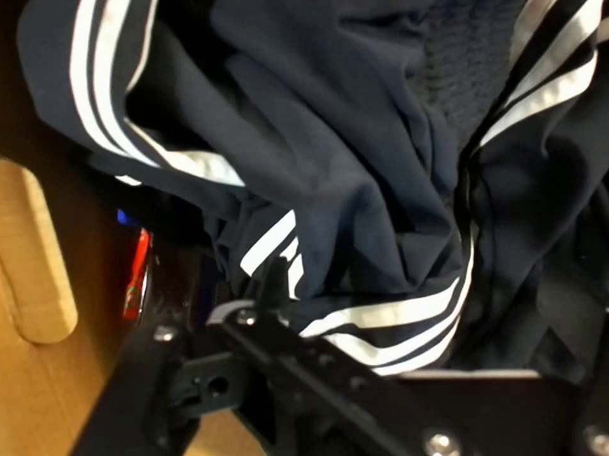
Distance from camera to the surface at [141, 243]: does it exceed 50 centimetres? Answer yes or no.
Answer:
No.
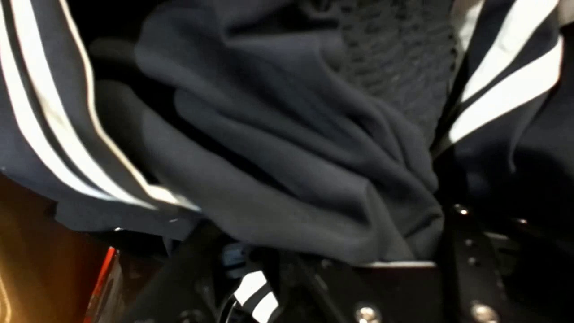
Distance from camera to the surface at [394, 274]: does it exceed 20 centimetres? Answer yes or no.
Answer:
No.
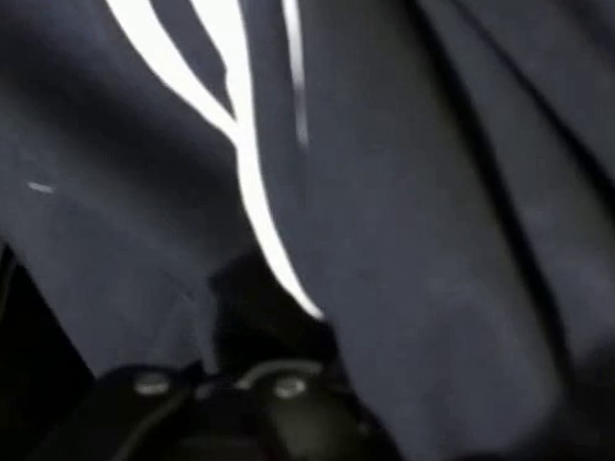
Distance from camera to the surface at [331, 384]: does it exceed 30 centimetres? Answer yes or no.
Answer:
No.
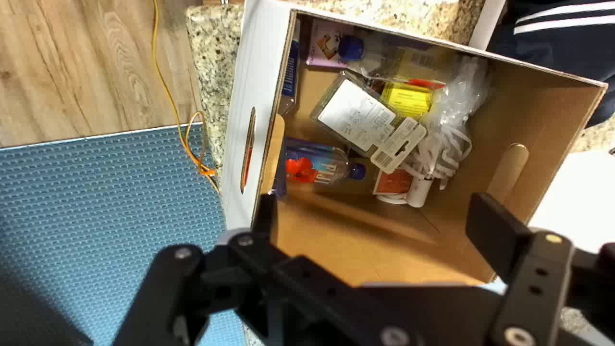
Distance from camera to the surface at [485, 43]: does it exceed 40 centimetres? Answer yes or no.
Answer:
Yes.
